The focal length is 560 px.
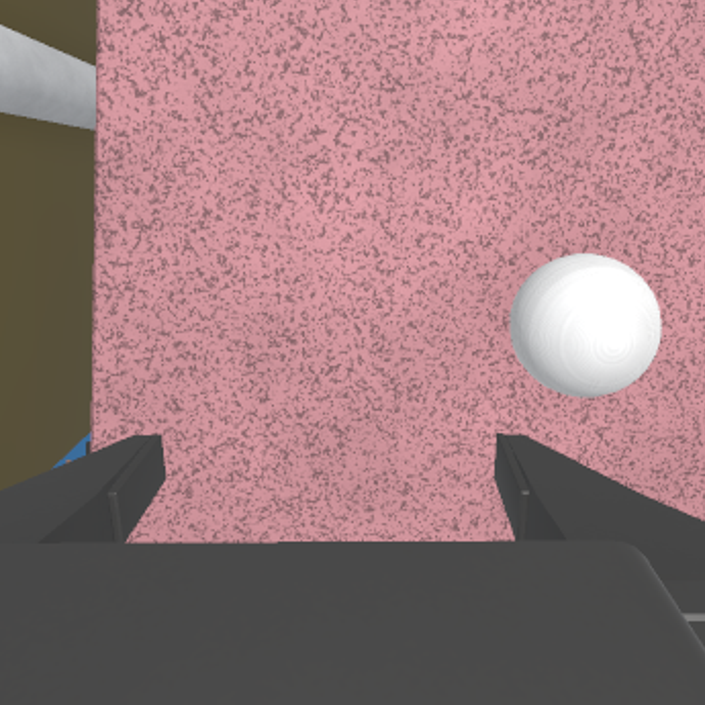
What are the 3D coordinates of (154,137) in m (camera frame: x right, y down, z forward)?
(-0.079, -0.087, 0.226)

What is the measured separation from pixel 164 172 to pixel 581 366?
179 mm

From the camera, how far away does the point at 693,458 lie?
268mm

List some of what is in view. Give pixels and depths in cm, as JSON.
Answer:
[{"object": "ball", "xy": [585, 325], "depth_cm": 19.2}]

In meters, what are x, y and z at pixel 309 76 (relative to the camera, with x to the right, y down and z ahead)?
(-0.016, -0.110, 0.218)

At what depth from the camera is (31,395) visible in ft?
2.724

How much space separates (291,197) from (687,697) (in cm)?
21.7

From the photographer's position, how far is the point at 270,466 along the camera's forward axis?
26.9 centimetres

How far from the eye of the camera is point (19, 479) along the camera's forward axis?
0.833 meters

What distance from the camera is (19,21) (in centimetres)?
66.8

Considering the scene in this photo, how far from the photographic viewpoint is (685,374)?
0.836 feet

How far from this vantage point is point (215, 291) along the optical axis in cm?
24.4

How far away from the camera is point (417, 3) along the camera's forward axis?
20.9 centimetres
